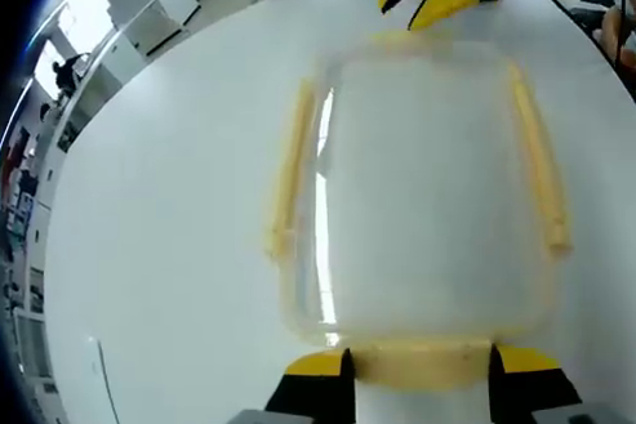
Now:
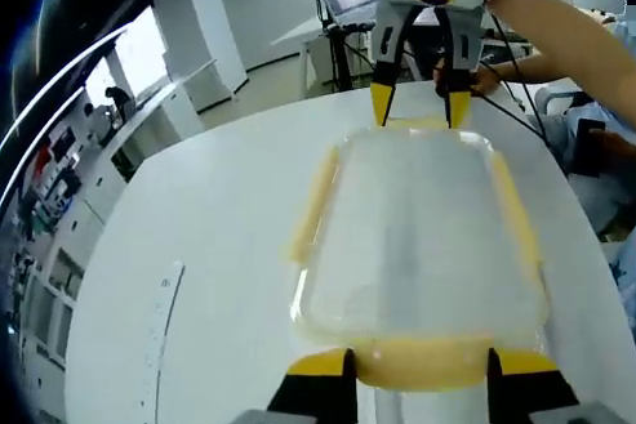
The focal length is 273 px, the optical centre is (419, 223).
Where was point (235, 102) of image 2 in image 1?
[185, 33]
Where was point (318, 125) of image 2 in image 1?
[222, 55]
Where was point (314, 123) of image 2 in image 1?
[218, 52]
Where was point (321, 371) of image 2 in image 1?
on the gripper
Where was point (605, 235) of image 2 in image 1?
hidden
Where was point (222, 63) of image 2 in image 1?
out of view
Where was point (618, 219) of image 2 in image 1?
out of view
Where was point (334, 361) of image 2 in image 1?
on the gripper
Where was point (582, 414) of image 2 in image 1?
on the gripper
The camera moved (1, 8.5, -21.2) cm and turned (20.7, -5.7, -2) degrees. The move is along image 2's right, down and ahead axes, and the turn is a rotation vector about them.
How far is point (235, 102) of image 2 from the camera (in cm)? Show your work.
Match in image 1: (185, 33)
Lens distortion: too large to triangulate
Depth by eye ≈ 266.7 cm
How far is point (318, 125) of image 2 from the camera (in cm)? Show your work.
Match in image 1: (222, 55)
Lens distortion: too large to triangulate
Depth by eye ≈ 47.8 cm
